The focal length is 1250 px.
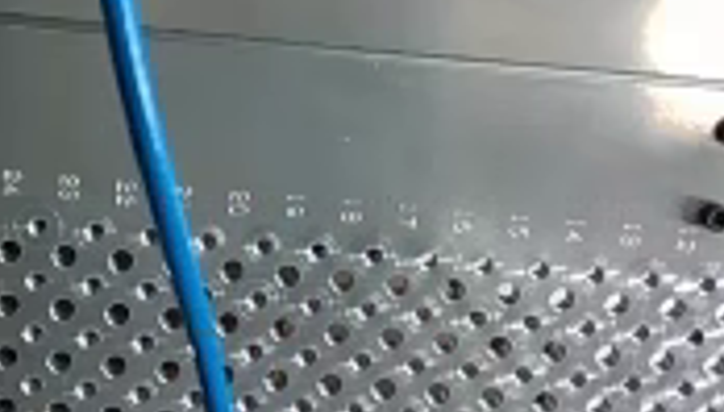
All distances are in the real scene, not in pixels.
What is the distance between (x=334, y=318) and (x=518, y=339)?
0.067 metres

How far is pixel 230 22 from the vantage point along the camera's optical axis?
428mm

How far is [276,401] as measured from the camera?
458 millimetres

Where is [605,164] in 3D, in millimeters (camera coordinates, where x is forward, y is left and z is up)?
(450, -84, 14)

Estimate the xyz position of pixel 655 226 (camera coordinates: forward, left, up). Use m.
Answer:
(0.457, -0.103, -0.008)

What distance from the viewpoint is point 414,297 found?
455 millimetres

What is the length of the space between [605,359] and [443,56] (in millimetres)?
129

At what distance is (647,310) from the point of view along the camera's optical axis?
0.463 m

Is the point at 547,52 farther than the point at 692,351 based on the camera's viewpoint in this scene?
No

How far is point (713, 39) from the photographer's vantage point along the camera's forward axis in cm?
44.4

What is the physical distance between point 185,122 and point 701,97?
0.582 ft

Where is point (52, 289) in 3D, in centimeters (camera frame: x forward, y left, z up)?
(44.1, 11.1, -2.9)

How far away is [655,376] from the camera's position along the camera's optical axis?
1.539 ft

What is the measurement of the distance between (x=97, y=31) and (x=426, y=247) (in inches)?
5.39

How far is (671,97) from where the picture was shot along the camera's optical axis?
447 millimetres

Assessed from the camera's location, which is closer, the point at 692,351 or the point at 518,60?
the point at 518,60

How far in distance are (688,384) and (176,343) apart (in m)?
0.190

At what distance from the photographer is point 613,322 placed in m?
0.463

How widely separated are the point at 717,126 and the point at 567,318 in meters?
0.083

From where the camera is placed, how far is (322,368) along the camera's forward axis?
1.498 feet
